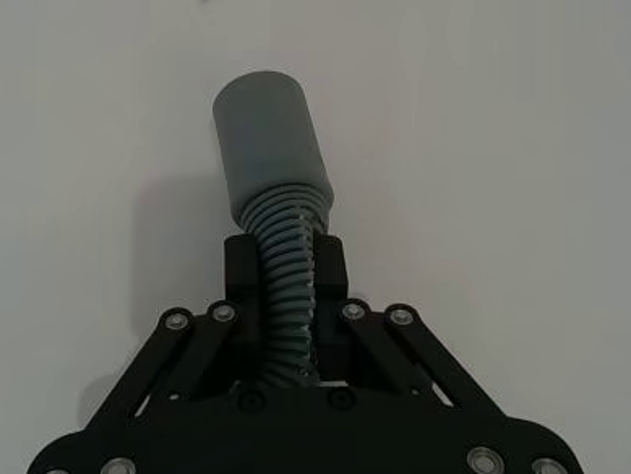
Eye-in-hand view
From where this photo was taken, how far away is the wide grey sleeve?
17.4 cm.
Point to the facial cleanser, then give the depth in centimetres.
Can't see any facial cleanser.
